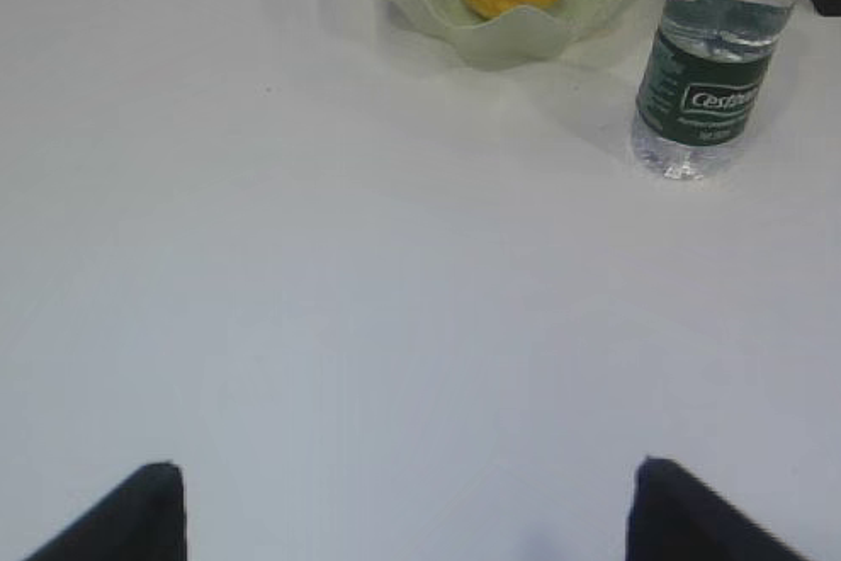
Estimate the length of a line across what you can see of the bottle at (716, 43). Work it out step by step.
True span ≈ 5.4 cm
Edge pixels: (659, 27), (768, 58)
Apparent span = √((768 - 659)² + (58 - 27)²) = 113 px
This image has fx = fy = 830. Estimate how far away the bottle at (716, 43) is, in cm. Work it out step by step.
Depth = focal length · true span / apparent span = 830 · 5.4 / 113 = 39.7 cm
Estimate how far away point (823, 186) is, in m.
0.463
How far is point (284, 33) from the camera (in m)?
0.558
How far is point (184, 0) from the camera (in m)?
0.583
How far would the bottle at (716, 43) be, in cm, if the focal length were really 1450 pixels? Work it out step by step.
Depth = focal length · true span / apparent span = 1450 · 5.4 / 113 = 69.3 cm
